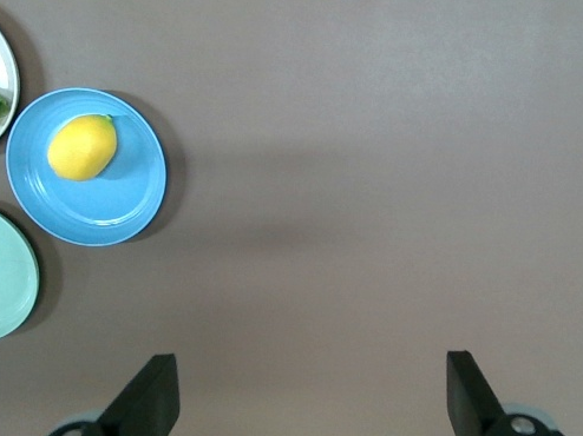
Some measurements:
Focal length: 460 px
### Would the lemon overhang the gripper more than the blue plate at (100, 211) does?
No.

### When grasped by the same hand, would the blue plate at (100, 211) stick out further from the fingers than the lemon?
Yes.

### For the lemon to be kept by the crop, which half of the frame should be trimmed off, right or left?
Right.

